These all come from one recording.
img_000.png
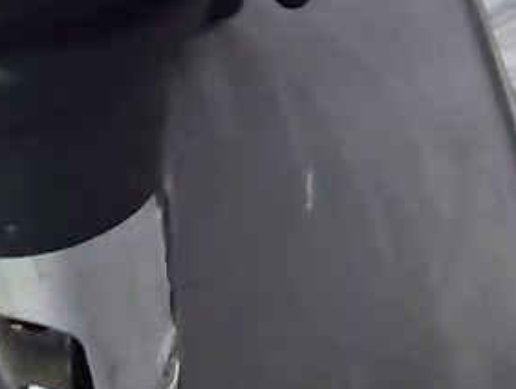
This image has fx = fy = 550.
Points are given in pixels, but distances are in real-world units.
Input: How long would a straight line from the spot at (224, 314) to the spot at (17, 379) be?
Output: 11.0 centimeters
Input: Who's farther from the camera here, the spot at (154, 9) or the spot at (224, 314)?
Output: the spot at (224, 314)
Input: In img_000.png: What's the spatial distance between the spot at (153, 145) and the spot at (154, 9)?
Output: 1.5 centimeters
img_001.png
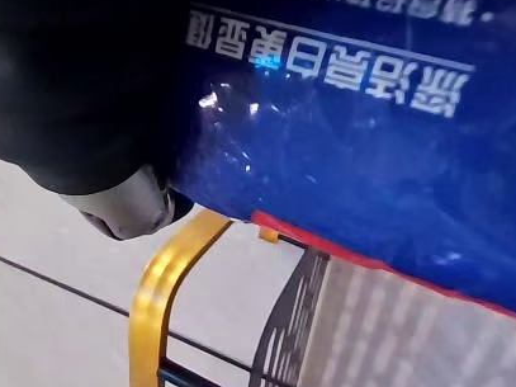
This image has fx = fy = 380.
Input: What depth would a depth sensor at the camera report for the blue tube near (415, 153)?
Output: 5.3 centimeters
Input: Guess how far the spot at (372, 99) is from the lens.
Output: 5.3 centimeters
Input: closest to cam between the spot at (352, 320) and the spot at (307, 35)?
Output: the spot at (307, 35)
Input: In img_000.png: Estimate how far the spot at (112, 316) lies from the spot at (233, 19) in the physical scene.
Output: 16.0 centimeters
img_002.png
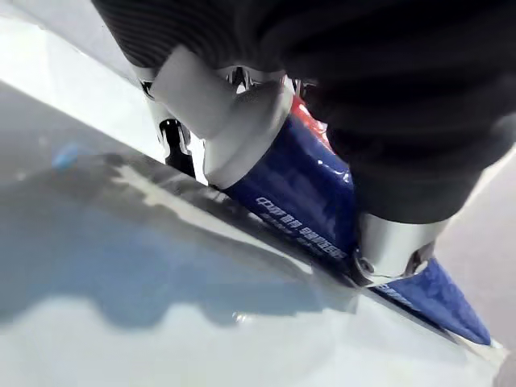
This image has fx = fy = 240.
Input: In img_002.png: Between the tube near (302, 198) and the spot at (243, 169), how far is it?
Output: 2.6 centimeters
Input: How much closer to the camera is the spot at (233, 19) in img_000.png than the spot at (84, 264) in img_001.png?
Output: 13.6 centimeters
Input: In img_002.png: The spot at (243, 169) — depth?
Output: 8.7 centimeters
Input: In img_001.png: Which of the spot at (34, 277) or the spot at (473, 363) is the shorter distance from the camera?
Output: the spot at (473, 363)
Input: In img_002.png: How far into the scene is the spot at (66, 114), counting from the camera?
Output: 9.9 centimeters
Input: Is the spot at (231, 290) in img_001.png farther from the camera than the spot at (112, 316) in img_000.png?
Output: yes
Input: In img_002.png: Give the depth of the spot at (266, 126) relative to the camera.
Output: 8.2 centimeters
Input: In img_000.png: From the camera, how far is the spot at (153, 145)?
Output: 6.1 centimeters
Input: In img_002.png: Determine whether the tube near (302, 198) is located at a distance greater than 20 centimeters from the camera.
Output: no
